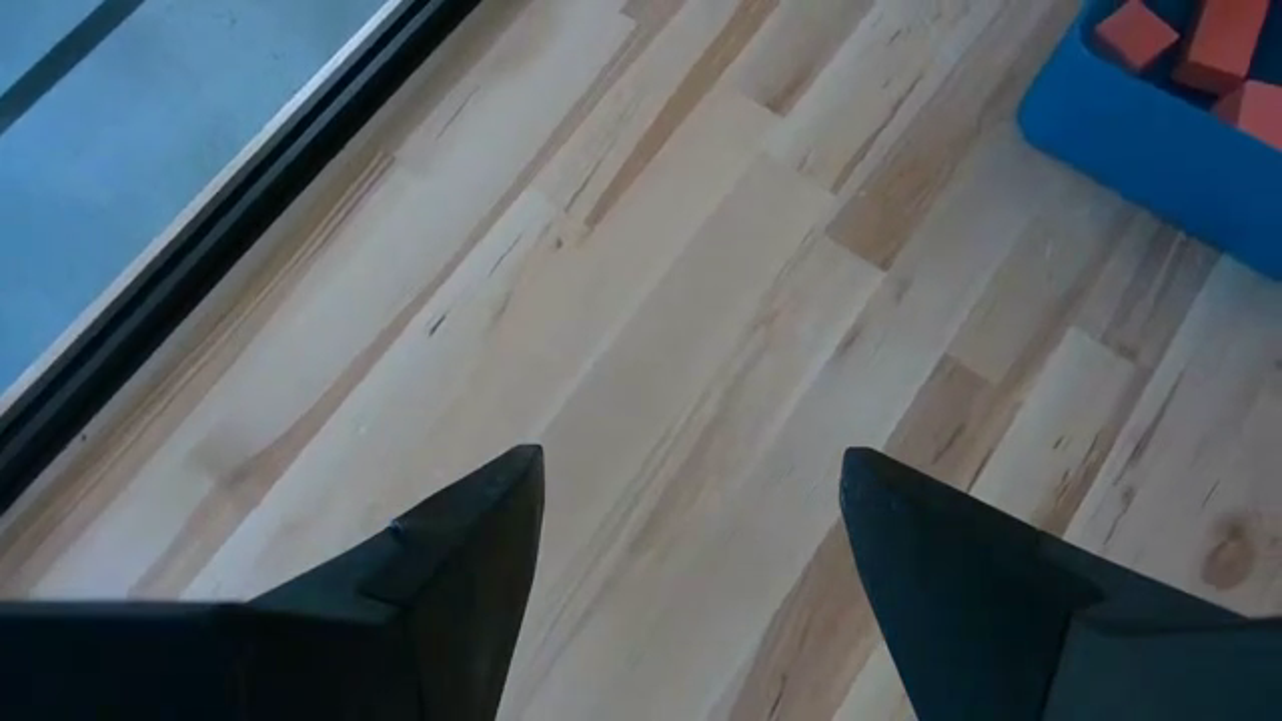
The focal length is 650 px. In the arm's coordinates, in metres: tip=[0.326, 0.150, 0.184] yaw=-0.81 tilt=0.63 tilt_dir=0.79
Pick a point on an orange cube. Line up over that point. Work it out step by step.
Orange cube: at (1248, 109)
Where the gripper would land: (680, 527)
Error right in the image ≈ 0.280 m
Error up in the image ≈ 0.194 m
Image right, in the arm's axes = (cos(yaw), sin(yaw)) = (cos(-0.81), sin(-0.81)) = (0.689, -0.724)
Image up, in the arm's axes = (-sin(yaw), cos(yaw)) = (0.724, 0.689)
Move = error right · image right + error up · image up = 0.280 · (0.689, -0.724) + 0.194 · (0.724, 0.689) = (0.333, -0.069) m
Target = tip + move = (0.326, 0.150) + (0.333, -0.069) = (0.659, 0.081) m
Length of the move = √(0.333² + (-0.069)²) = 0.340 m
Lined up before the move (within 0.02 m)? 0.340 ≥ 0.02, so no
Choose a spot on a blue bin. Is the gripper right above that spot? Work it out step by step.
Blue bin: at (1128, 127)
Where the gripper would land: (680, 527)
Error right in the image ≈ 0.211 m
Error up in the image ≈ 0.176 m
Image right, in the arm's axes = (cos(yaw), sin(yaw)) = (cos(-0.81), sin(-0.81)) = (0.689, -0.724)
Image up, in the arm's axes = (-sin(yaw), cos(yaw)) = (0.724, 0.689)
Move = error right · image right + error up · image up = 0.211 · (0.689, -0.724) + 0.176 · (0.724, 0.689) = (0.273, -0.032) m
Target = tip + move = (0.326, 0.150) + (0.273, -0.032) = (0.599, 0.118) m
Length of the move = √(0.273² + (-0.032)²) = 0.275 m
Lined up (within 0.02 m)? 0.275 ≥ 0.02, so no
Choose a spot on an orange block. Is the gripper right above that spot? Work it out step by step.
Orange block: at (1212, 69)
Where the gripper would land: (680, 527)
Error right in the image ≈ 0.277 m
Error up in the image ≈ 0.225 m
Image right, in the arm's axes = (cos(yaw), sin(yaw)) = (cos(-0.81), sin(-0.81)) = (0.689, -0.724)
Image up, in the arm's axes = (-sin(yaw), cos(yaw)) = (0.724, 0.689)
Move = error right · image right + error up · image up = 0.277 · (0.689, -0.724) + 0.225 · (0.724, 0.689) = (0.354, -0.046) m
Target = tip + move = (0.326, 0.150) + (0.354, -0.046) = (0.680, 0.104) m
Length of the move = √(0.354² + (-0.046)²) = 0.357 m
Lined up (within 0.02 m)? 0.357 ≥ 0.02, so no
